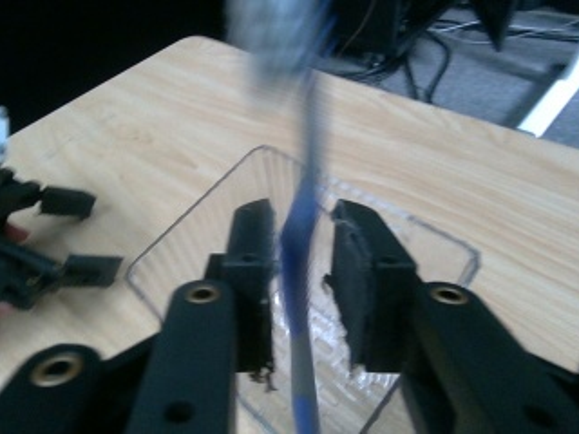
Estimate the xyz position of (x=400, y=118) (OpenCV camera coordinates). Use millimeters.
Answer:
(107, -95, 387)

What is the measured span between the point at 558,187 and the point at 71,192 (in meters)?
0.386

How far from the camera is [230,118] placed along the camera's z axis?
16.34 inches

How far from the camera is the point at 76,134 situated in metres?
0.423

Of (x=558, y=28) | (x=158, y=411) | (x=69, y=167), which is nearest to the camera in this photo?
(x=158, y=411)

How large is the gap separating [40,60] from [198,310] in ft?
3.512

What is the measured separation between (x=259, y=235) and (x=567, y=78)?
65.21 inches

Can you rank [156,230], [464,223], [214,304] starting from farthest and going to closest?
1. [156,230]
2. [464,223]
3. [214,304]

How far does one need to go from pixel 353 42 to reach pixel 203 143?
1417 mm

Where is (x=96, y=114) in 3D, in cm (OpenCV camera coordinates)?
(-22.7, -12.0, 44.7)

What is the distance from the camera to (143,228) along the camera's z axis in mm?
323

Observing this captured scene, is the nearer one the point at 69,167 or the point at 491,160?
the point at 491,160

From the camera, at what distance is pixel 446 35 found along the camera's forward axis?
1.751 metres

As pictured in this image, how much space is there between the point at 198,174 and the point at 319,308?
0.177 metres

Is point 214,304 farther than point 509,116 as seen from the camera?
No

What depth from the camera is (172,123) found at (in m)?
0.419

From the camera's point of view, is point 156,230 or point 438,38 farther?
point 438,38

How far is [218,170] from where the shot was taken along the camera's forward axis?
362 millimetres

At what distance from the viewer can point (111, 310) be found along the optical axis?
0.270 metres

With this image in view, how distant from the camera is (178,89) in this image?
1.527ft

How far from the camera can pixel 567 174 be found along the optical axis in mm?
320

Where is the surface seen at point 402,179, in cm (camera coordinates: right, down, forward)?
(9.3, -3.1, 33.1)

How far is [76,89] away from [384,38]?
1105mm
